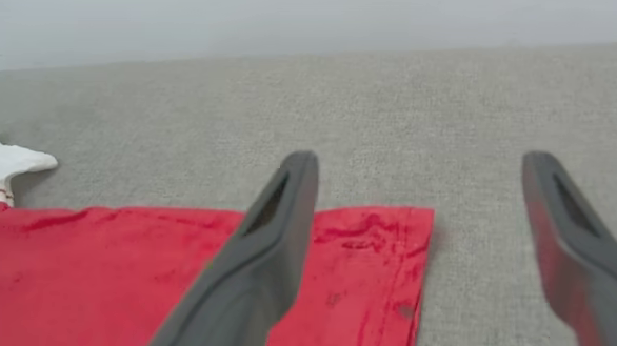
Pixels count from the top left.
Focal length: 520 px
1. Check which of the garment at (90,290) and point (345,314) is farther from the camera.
The garment at (90,290).
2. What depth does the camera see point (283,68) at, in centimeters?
~47.9 cm.
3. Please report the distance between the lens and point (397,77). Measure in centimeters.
~41.7 cm.
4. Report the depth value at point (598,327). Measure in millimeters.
~66 mm.
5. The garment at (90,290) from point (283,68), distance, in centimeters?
~25.0 cm.
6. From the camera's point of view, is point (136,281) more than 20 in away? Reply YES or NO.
NO.
